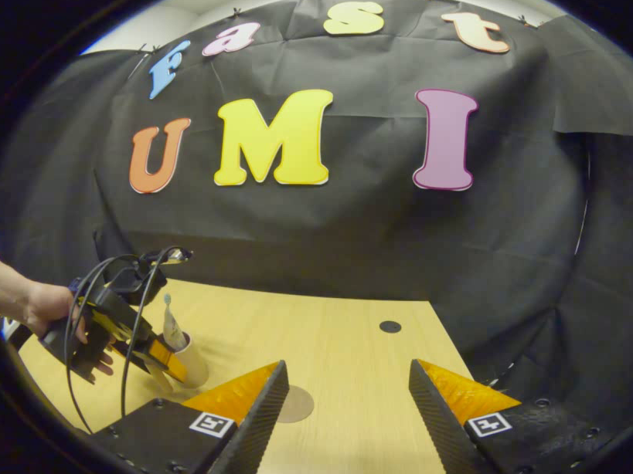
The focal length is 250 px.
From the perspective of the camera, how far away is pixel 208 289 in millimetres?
661

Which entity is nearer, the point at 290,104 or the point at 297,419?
the point at 297,419

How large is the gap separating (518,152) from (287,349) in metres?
0.78

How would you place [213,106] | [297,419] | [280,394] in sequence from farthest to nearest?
[213,106] → [297,419] → [280,394]

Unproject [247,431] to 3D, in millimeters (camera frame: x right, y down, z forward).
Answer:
(-32, 86, 67)

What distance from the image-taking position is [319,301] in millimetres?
625

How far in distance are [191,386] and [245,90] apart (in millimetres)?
829

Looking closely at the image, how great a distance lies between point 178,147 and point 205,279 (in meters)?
0.49

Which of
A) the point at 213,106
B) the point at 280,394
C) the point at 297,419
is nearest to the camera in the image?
the point at 280,394

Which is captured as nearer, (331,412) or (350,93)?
(331,412)

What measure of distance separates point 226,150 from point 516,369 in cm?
130.9

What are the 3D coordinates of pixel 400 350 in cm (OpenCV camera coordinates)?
(15.9, 25.2, 41.5)

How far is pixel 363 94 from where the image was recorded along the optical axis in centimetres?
53.8

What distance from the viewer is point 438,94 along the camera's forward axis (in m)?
0.48

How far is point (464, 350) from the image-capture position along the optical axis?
25.15 inches

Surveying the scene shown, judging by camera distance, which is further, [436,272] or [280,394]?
[436,272]

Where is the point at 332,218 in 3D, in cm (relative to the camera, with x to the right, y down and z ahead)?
(4.0, -5.2, 62.5)

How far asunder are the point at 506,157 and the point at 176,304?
3.202 ft

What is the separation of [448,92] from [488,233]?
44.7cm

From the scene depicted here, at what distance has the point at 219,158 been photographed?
656mm

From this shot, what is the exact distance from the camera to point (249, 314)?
0.54 metres

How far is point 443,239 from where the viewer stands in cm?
57.8

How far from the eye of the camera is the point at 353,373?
35.9cm
